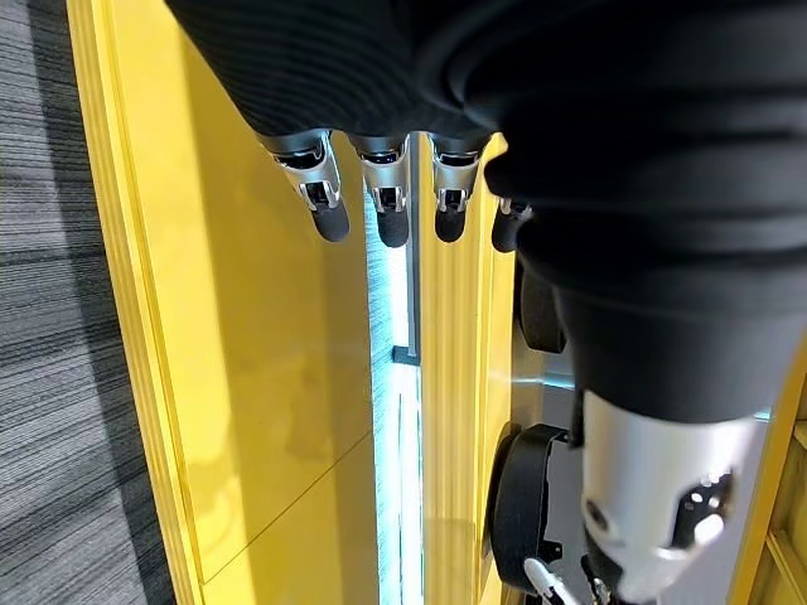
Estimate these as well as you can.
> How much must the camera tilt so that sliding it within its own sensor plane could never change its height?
around 62 deg
